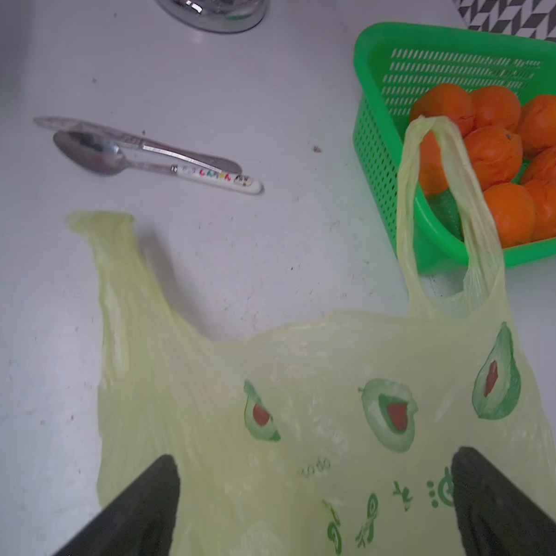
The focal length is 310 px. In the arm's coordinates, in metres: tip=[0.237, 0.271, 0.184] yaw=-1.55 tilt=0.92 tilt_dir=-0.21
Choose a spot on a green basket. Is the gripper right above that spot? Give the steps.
Green basket: at (407, 58)
Spot straight below the gripper: (235, 449)
Gap right in the image ≈ 0.153 m
Gap up in the image ≈ 0.379 m
Image right, in the arm's axes = (cos(yaw), sin(yaw)) = (cos(-1.55), sin(-1.55)) = (0.021, -1.000)
Image up, in the arm's axes = (-sin(yaw), cos(yaw)) = (1.000, 0.021)
Move = gap right × image right + gap up × image up = 0.153 × (0.021, -1.000) + 0.379 × (1.000, 0.021) = (0.382, -0.145) m
New position = tip + move = (0.237, 0.271) + (0.382, -0.145) = (0.619, 0.126) m
Length of the move = √(0.382² + (-0.145)²) = 0.409 m
Lined up (within 0.02 m)? 0.409 ≥ 0.02, so no
